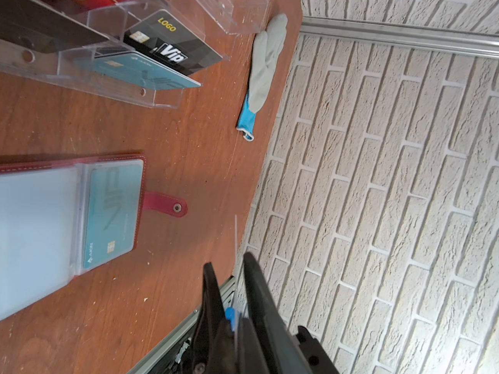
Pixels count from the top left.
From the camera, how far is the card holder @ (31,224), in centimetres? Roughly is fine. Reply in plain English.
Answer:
The range from the camera to the card holder @ (31,224) is 18 cm.
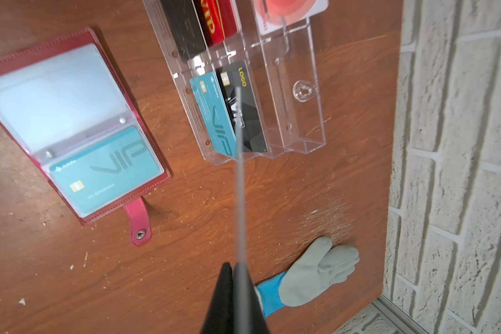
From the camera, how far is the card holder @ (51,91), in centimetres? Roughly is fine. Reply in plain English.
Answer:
The range from the camera to the card holder @ (51,91) is 18 cm.
